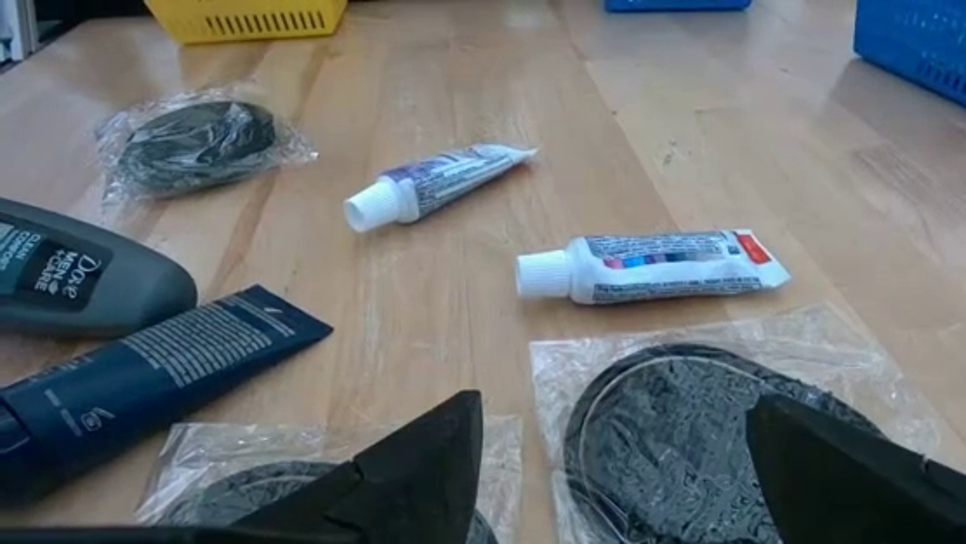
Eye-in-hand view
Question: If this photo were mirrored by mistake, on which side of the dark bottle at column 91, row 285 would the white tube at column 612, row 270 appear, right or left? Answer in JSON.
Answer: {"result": "left"}

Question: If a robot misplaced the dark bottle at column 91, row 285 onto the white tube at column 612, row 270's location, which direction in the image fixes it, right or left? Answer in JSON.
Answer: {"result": "left"}

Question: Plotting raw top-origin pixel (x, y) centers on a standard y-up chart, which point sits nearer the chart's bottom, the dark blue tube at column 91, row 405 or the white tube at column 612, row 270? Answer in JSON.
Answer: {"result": "the white tube"}

